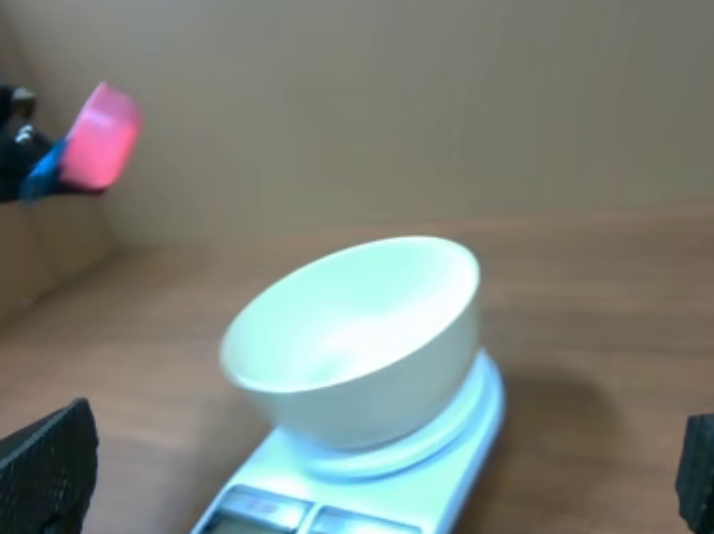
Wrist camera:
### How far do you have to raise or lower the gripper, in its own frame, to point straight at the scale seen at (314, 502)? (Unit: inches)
9.0 inches down.

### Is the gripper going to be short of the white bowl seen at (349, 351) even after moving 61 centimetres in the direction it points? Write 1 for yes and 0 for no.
0

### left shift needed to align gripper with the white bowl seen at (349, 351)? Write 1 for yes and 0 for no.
1

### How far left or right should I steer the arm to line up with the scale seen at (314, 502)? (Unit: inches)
2.0 inches left.

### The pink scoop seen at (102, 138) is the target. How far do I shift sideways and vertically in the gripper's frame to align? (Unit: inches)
8.0 inches left; 2.3 inches down.

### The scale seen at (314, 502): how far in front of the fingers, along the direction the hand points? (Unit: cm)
18.3 centimetres.

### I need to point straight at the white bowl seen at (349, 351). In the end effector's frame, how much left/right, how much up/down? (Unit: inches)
1.5 inches left; 8.2 inches down.

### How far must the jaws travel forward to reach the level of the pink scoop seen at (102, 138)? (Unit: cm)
33.0 centimetres.

